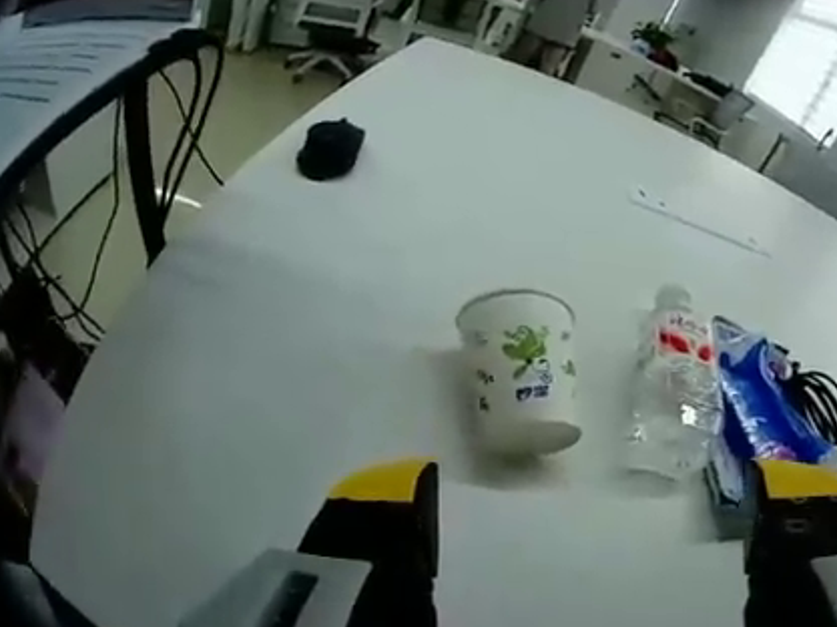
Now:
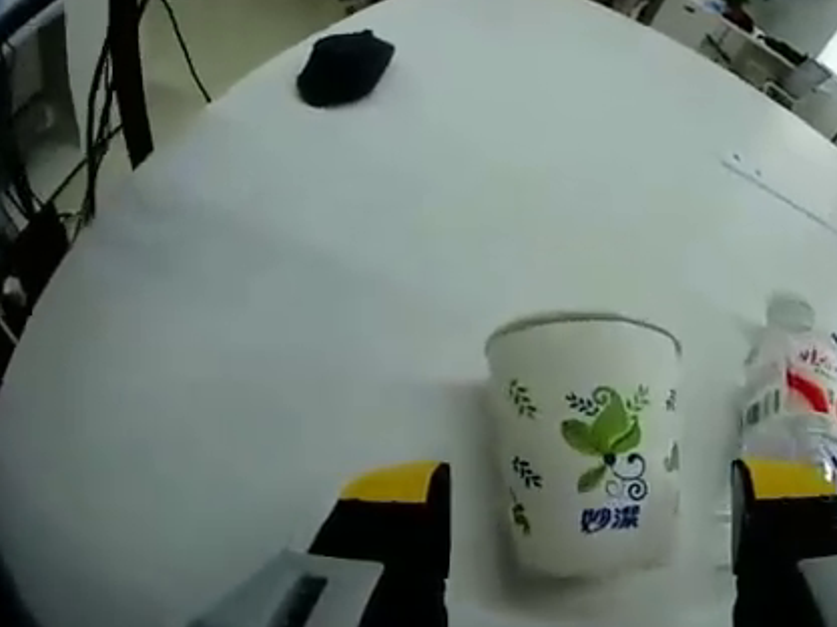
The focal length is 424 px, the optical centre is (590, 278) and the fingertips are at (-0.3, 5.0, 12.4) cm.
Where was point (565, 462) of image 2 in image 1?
[505, 365]
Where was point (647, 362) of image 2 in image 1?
[551, 316]
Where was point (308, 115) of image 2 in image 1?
[308, 187]
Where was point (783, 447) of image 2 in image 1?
[662, 385]
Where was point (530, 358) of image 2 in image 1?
[483, 316]
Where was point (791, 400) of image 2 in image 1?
[664, 350]
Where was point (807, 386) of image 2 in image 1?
[676, 340]
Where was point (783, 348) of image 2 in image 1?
[660, 319]
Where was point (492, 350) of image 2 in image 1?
[460, 322]
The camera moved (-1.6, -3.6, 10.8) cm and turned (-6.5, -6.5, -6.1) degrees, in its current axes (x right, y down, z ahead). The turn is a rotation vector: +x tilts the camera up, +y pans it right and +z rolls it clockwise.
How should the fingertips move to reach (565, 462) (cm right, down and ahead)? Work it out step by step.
In image 1: (505, 365)
Lens distortion: small
Corrected for the turn = (505, 365) rotated by (6.5, 6.5, 6.1) degrees = (549, 308)
Shift in y = 308 − 462 = -154 px
Pixels from centre = 308 − 278 = 30 px
Depth = (focal length × move down − pixels from centre × move ahead) / shift = (424 × (-3.6) − 30 × 10.8) / (-154) = (-1526.4 − 324) / (-154) = -1850.4 / (-154) = 12.0 cm
Right of the camera ≈ -0.8 cm
Down from the camera ≈ 5.6 cm
Offset = (right, down, depth) − fingertips = (-0.8, 5.6, 12.0) − (-0.3, 5.0, 12.4) = (-0.5, 0.6, -0.4) cm
Would closing now pinch that exact spot? yes
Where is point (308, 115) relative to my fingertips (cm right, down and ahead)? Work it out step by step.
In image 1: (308, 187)
Lens distortion: large, but it has little effect on this depth
Corrected for the turn = (308, 187) rotated by (6.5, 6.5, 6.1) degrees = (378, 116)
Shift in x = 378 − 308 = 70 px
Pixels from centre = 378 − 590 = -212 px
Depth = (focal length × move right − pixels from centre × move ahead) / shift = (424 × (-1.6) − (-212) × 10.8) / 70 = (-678.4 − (-2289.6)) / 70 = 1611.2 / 70 = 23.0 cm
Right of the camera ≈ -19.6 cm
Down from the camera ≈ -11.2 cm
Offset = (right, down, depth) − fingertips = (-19.6, -11.2, 23.0) − (-0.3, 5.0, 12.4) = (-19.3, -16.2, 10.6) cm
Would closing now pinch that exact spot? no
